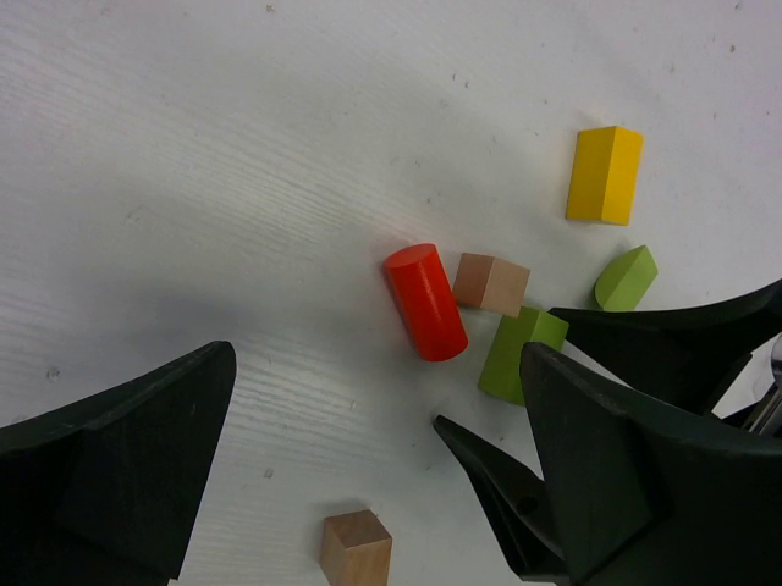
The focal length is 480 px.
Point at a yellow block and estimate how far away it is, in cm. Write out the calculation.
Pixel: (605, 175)
Opposite edges: (598, 221), (612, 126)
Apparent size = √((612 − 598)² + (221 − 126)²) = 96 px
Real size ≈ 5.1 cm
Depth = focal length × real size / apparent size = 480 × 5.1 / 96 = 25.5 cm
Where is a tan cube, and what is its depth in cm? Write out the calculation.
Pixel: (491, 285)
Opposite edges: (456, 276), (525, 293)
Apparent size = √((525 − 456)² + (293 − 276)²) = 71 px
Real size ≈ 3.4 cm
Depth = focal length × real size / apparent size = 480 × 3.4 / 71 = 23.0 cm
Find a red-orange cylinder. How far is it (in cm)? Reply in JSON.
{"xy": [427, 302], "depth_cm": 20.9}
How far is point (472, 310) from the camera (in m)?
0.25
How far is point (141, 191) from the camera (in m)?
0.17
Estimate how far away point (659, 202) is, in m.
0.31
